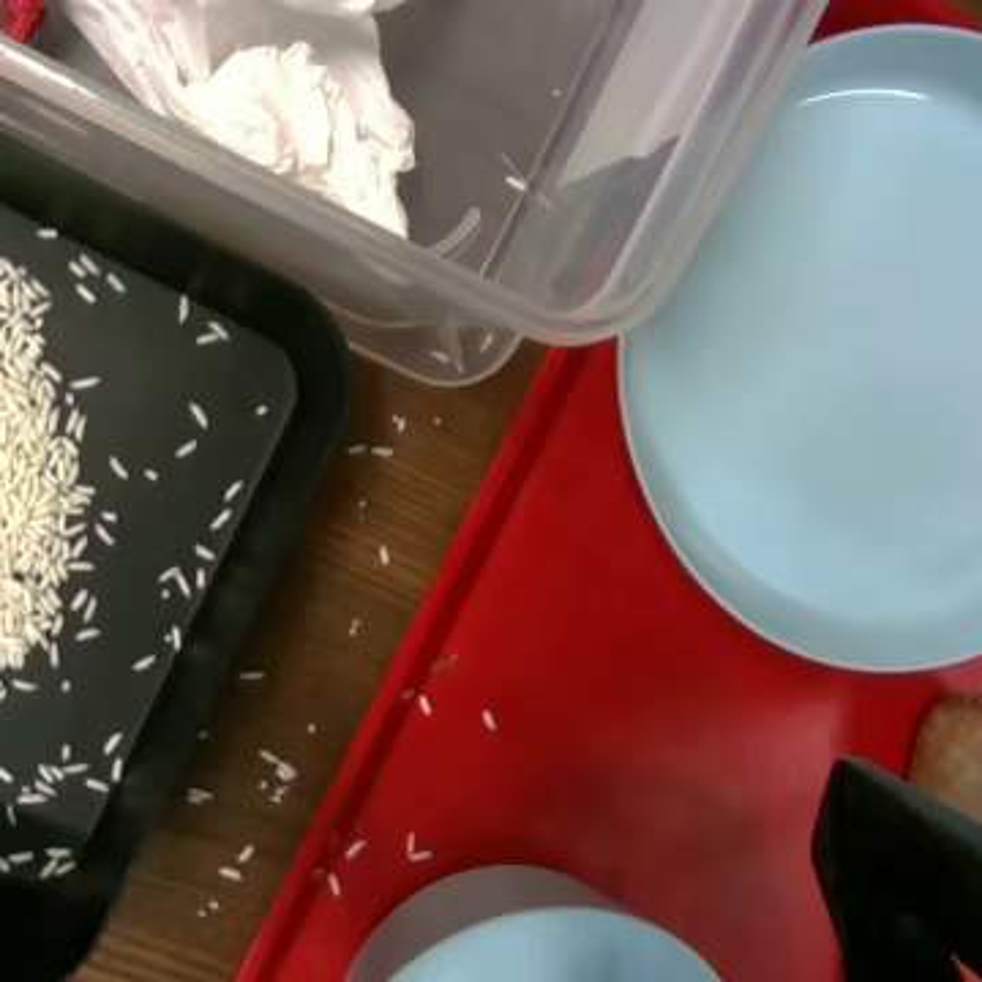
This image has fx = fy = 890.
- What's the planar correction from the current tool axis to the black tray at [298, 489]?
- Left 2.6cm, down 3.4cm
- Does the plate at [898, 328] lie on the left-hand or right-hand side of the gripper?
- Right
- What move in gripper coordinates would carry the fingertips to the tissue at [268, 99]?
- Left 3.1cm, up 6.4cm, forward 16.7cm
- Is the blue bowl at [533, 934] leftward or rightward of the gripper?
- Right
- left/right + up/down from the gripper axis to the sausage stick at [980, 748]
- Right 18.0cm, down 11.6cm
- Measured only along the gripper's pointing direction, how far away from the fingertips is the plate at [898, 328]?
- 19.7cm
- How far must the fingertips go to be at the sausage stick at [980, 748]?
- 25.3cm
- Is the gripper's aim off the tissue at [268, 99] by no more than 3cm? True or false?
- False
